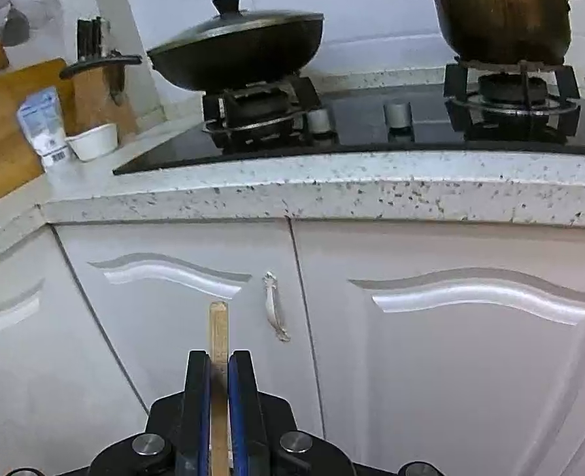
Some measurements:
Between the point at column 374, row 303 and the point at column 189, row 331, the greater distance from the camera belongs to the point at column 189, row 331.
In camera coordinates, the point at column 283, row 230 has a depth of 17.8 inches.
A string stretched from the point at column 283, row 230 to the point at column 272, row 238 would measure 0.8 inches.
